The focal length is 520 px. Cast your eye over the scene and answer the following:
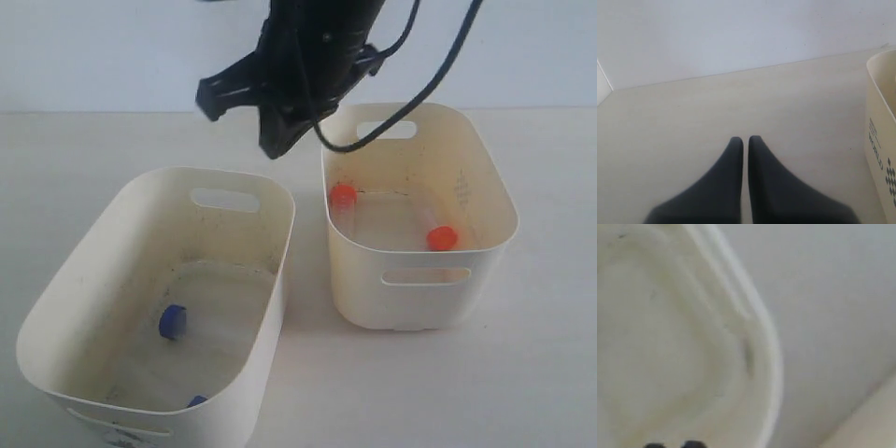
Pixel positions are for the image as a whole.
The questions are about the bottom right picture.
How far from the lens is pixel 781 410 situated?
328 mm

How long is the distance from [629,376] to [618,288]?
0.058 metres

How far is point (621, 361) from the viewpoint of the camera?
33.2cm

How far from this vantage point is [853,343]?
0.326m

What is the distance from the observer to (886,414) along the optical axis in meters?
0.326

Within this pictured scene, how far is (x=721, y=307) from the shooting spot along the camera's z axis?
331 mm

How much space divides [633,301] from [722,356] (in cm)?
6.7

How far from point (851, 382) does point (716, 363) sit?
0.082 m

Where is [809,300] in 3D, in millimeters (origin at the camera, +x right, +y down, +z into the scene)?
(38, -21, 328)

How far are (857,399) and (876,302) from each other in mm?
59

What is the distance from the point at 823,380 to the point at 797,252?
80 mm

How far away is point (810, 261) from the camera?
0.329 m

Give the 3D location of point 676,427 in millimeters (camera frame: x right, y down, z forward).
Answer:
(-44, 58, 330)

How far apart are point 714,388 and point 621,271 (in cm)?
9.6

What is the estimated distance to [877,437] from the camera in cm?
32.6

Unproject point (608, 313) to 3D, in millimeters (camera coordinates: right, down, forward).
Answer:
(-89, -15, 331)

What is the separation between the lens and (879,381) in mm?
326

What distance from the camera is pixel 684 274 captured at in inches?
13.05
